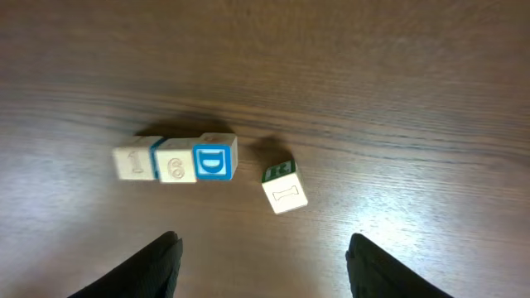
Is the bone-marked block seen at (x=282, y=182)'s width bigger than 6 cm?
Answer:
nope
